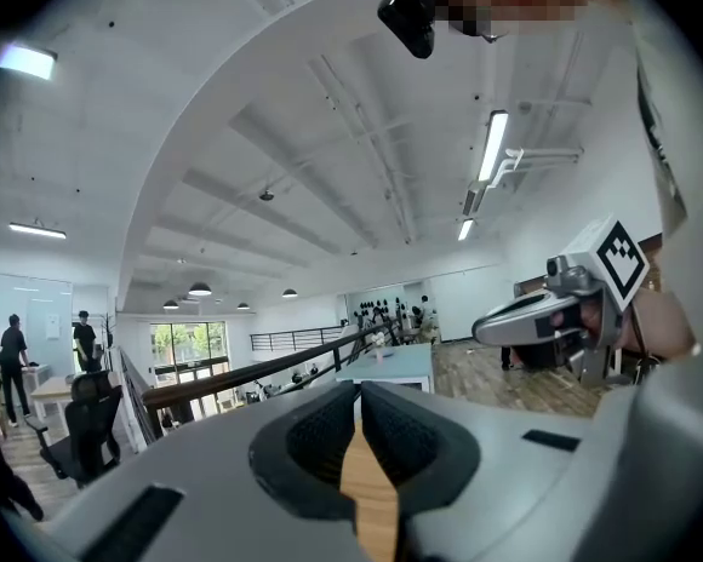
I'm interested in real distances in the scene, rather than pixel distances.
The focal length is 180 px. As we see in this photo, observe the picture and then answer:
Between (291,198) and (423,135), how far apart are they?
8.906 feet

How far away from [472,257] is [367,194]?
3813mm

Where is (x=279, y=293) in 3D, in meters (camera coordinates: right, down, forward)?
(-2.912, 0.500, 7.123)

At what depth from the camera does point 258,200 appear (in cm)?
347.2

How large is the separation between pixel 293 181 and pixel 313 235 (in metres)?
2.389

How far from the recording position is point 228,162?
7.789ft

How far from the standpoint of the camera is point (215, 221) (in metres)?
3.661

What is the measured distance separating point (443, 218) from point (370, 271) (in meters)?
2.825

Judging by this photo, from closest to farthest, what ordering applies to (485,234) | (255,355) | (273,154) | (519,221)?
(273,154), (519,221), (485,234), (255,355)

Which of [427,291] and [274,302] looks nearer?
[427,291]

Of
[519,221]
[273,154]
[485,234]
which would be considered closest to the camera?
[273,154]

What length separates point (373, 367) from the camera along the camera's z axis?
1.675 metres

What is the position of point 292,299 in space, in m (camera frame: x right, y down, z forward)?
(-2.255, 0.712, 6.829)

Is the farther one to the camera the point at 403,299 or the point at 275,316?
the point at 275,316

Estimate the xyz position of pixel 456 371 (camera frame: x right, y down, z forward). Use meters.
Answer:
(1.951, 1.671, 2.896)

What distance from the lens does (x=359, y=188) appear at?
3480 millimetres

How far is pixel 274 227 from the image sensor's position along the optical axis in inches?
177.72

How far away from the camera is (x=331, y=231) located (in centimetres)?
536.1

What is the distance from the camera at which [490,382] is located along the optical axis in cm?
211.5

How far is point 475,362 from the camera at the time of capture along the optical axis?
118.31 inches

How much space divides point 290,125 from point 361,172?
57.55 inches

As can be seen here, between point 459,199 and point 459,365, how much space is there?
3688 millimetres
